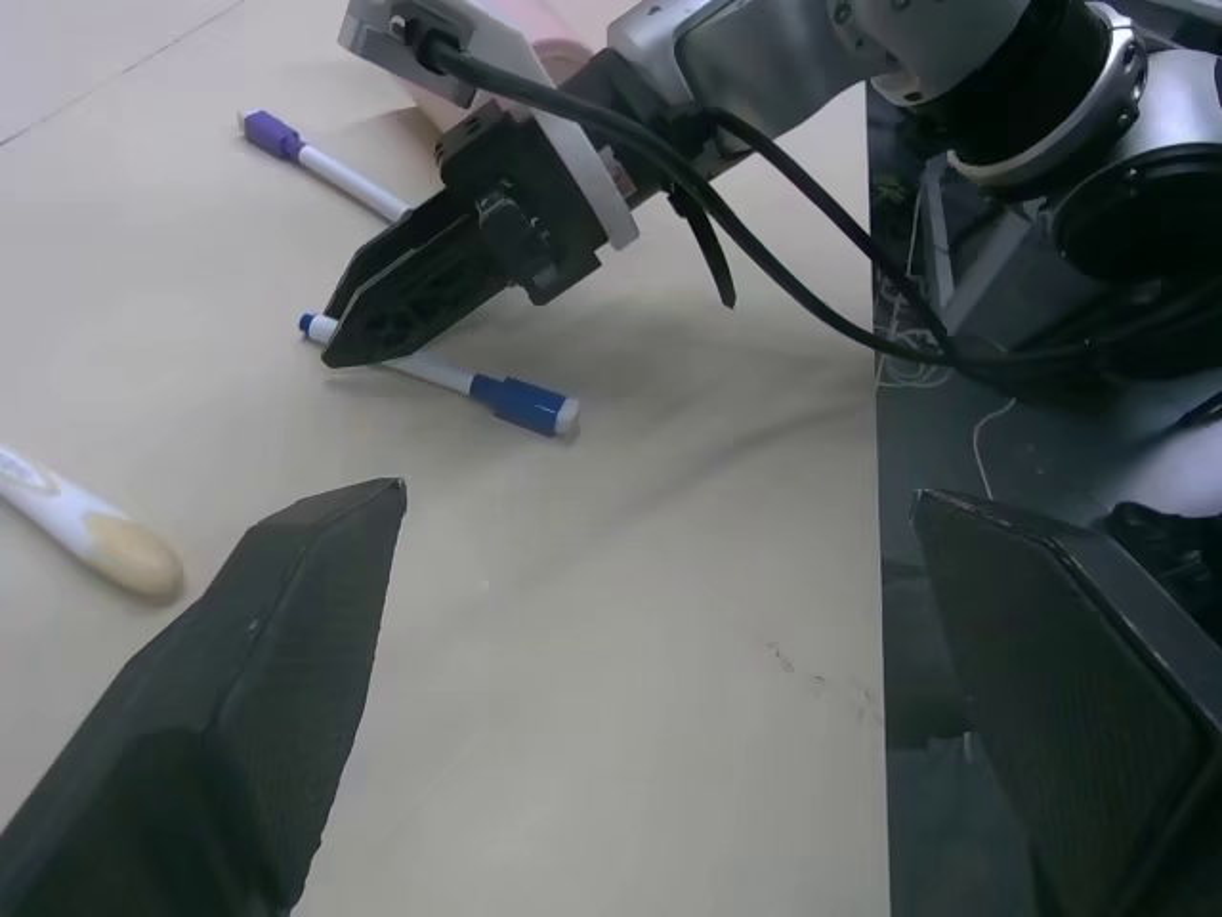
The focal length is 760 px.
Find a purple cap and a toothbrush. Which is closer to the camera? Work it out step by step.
Purple cap: at (264, 128), depth ~ 33.6 cm
Toothbrush: at (117, 545), depth ~ 20.7 cm
Compare the depths: 20.7 < 33.6
Closer: toothbrush
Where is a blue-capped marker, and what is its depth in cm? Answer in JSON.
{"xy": [537, 409], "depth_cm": 25.9}
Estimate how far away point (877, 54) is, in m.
0.23
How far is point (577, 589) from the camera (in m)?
0.23
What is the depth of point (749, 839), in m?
0.20
